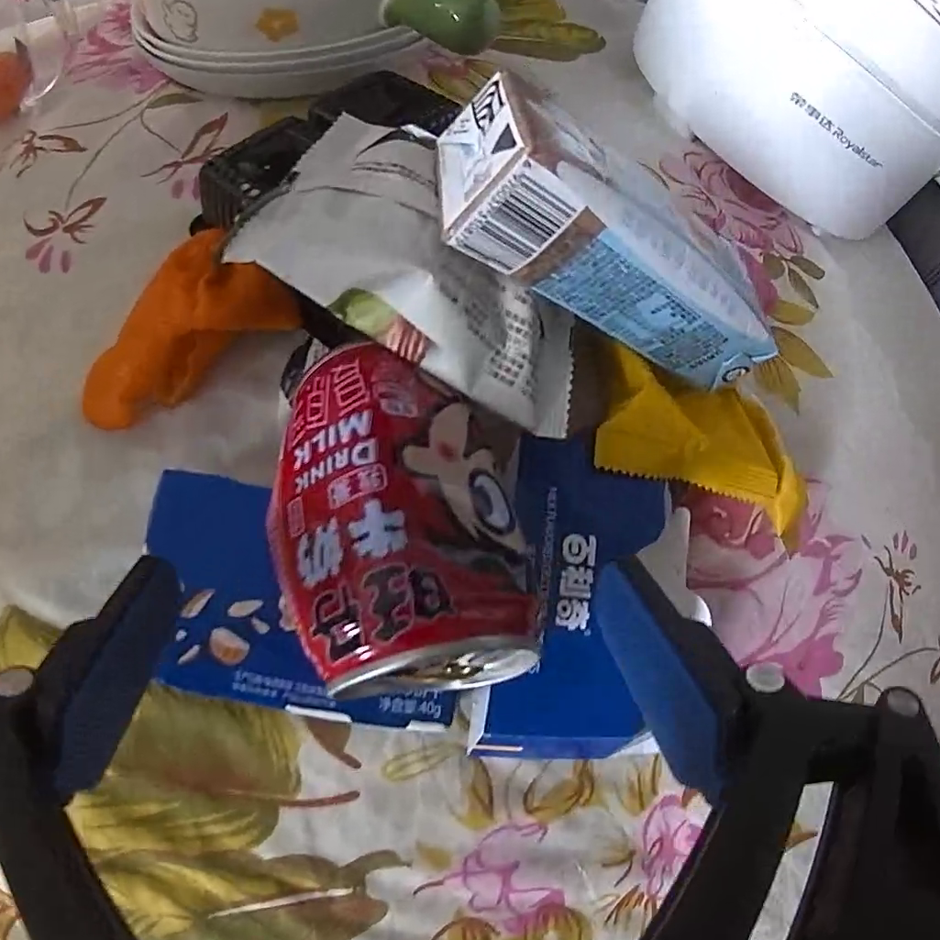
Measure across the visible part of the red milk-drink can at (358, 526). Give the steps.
Real size ≈ 5.6 cm
Edges: (270, 545), (507, 495)
Apparent size = √((507 - 270)² + (545 - 495)²) = 242 px
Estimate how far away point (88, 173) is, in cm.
21.4
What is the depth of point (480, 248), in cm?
13.0
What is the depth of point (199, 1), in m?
0.18
